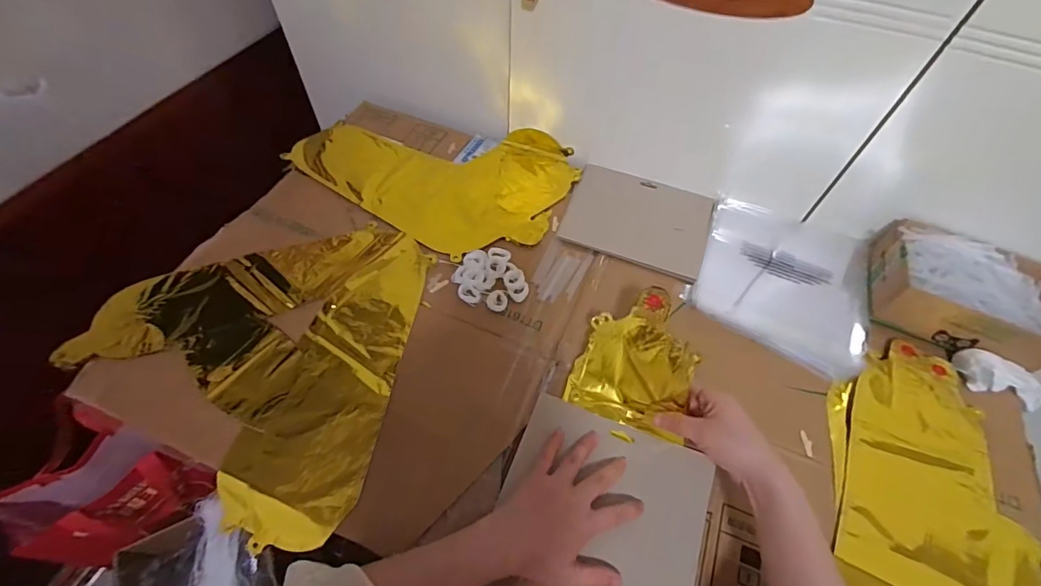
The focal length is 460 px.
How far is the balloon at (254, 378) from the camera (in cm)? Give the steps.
Edge pixels: (431, 257), (217, 488)
True size: about 35.6 cm
Apparent size = sqrt((431 - 217)^2 + (488 - 257)^2) = 315 px
Depth = focal length * true size / apparent size = 460 * 35.6 / 315 = 52.0 cm
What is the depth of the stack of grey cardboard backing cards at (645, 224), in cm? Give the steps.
Edge pixels: (570, 196), (707, 243)
True size: about 20.6 cm
Apparent size = sqrt((707 - 570)^2 + (243 - 196)^2) = 145 px
Depth = focal length * true size / apparent size = 460 * 20.6 / 145 = 65.4 cm
